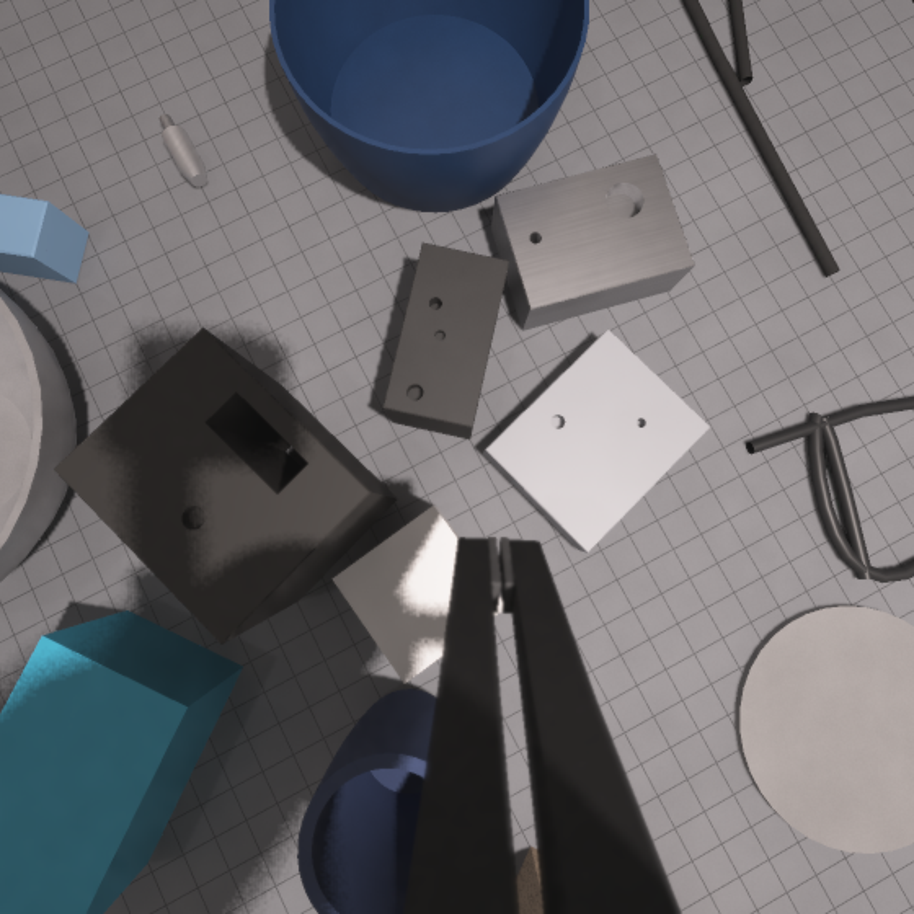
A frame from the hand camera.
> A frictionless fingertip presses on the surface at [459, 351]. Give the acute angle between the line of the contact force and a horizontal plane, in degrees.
About 90°
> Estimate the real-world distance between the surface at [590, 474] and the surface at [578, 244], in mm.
About 99 millimeters
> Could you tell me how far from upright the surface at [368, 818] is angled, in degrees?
About 5°
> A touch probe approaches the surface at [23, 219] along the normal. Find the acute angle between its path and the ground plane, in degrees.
About 90°
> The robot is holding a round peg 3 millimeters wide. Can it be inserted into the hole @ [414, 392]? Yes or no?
Yes
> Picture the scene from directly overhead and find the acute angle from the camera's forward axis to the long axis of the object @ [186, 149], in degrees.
About 32°
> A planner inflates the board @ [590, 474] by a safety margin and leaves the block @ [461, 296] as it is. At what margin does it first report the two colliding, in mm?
About 9 millimeters
